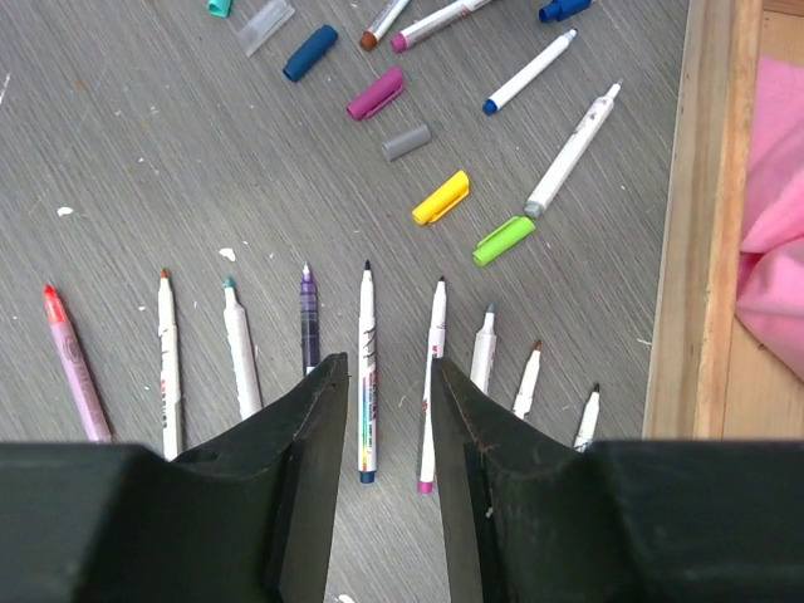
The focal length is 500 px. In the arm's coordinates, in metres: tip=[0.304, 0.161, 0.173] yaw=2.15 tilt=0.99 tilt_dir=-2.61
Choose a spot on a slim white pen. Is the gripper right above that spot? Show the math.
Slim white pen: at (249, 402)
Where the gripper would land: (372, 365)
Gap right in the picture ≈ -0.073 m
Gap up in the picture ≈ -0.023 m
Picture right, in the arm's axes = (cos(yaw), sin(yaw)) = (cos(2.15), sin(2.15)) = (-0.547, 0.837)
Picture up, in the arm's axes = (-sin(yaw), cos(yaw)) = (-0.837, -0.547)
Move = gap right × picture right + gap up × picture up = -0.073 × (-0.547, 0.837) + (-0.023) × (-0.837, -0.547) = (0.059, -0.049) m
Target = tip + move = (0.304, 0.161) + (0.059, -0.049) = (0.363, 0.112) m
Distance to move = √(0.059² + (-0.049)²) = 0.077 m
Lined up (within 0.02 m)? 0.077 ≥ 0.02, so no
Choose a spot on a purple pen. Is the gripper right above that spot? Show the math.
Purple pen: at (70, 354)
Where the gripper would land: (372, 365)
Gap right in the picture ≈ -0.180 m
Gap up in the picture ≈ 0.006 m
Picture right, in the arm's axes = (cos(yaw), sin(yaw)) = (cos(2.15), sin(2.15)) = (-0.547, 0.837)
Picture up, in the arm's axes = (-sin(yaw), cos(yaw)) = (-0.837, -0.547)
Move = gap right × picture right + gap up × picture up = -0.180 × (-0.547, 0.837) + 0.006 × (-0.837, -0.547) = (0.093, -0.154) m
Target = tip + move = (0.304, 0.161) + (0.093, -0.154) = (0.397, 0.007) m
Distance to move = √(0.093² + (-0.154)²) = 0.180 m
Lined up (within 0.02 m)? 0.180 ≥ 0.02, so no
